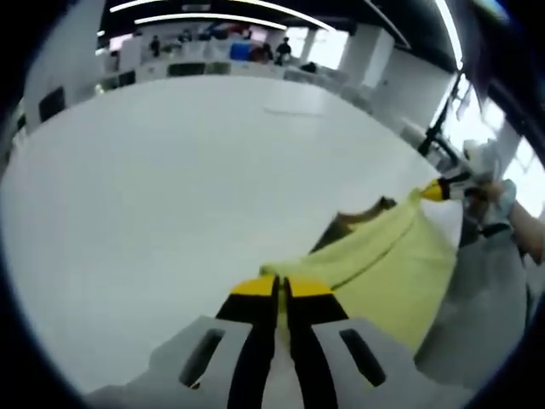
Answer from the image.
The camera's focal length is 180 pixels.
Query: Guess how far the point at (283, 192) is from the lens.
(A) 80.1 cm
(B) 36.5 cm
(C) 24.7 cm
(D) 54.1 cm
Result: C
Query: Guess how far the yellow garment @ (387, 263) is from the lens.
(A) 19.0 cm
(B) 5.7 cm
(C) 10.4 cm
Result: A
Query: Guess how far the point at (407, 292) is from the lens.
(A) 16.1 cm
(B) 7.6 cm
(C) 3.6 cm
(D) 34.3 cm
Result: A
